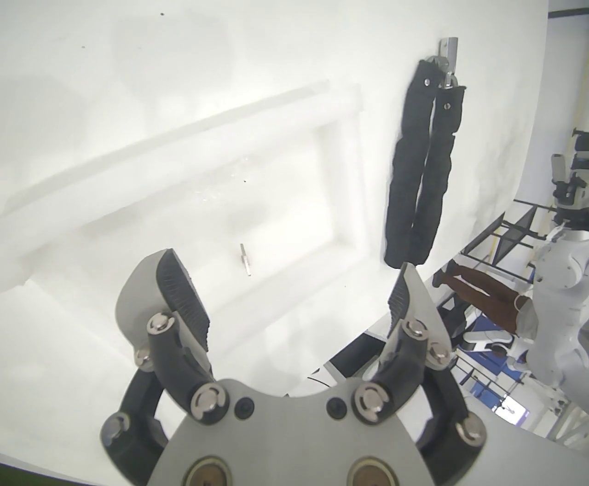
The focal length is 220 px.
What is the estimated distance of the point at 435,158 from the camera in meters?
0.281

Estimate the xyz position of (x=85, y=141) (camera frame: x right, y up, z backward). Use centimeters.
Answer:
(-12.8, 6.9, -12.9)

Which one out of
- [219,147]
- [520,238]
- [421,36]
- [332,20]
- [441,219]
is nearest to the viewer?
[219,147]

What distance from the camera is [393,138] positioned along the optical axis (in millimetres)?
254

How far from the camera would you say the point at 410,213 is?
0.296 m

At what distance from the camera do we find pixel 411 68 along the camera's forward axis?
226 mm

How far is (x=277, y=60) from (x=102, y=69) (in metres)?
0.118

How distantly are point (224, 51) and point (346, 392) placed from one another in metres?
0.208

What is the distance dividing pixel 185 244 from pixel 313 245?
0.432 ft

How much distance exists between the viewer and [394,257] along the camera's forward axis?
32.9 centimetres

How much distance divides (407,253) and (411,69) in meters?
0.232

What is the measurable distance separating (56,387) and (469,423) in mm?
289

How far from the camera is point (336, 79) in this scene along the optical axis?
19.2 cm

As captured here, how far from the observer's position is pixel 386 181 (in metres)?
0.276

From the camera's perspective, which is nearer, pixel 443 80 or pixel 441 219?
pixel 443 80

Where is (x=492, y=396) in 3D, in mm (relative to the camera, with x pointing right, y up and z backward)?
(3688, -2627, -3659)

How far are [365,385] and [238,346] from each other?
0.232m

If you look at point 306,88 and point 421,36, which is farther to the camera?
point 421,36

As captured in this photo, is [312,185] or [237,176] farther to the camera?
[312,185]

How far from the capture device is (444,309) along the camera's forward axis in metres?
2.858

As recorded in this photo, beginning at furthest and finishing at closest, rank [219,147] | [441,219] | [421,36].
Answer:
[441,219] > [421,36] > [219,147]

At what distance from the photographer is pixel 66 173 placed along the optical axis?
129mm

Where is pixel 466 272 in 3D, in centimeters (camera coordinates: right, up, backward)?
(189.9, -21.7, -229.2)
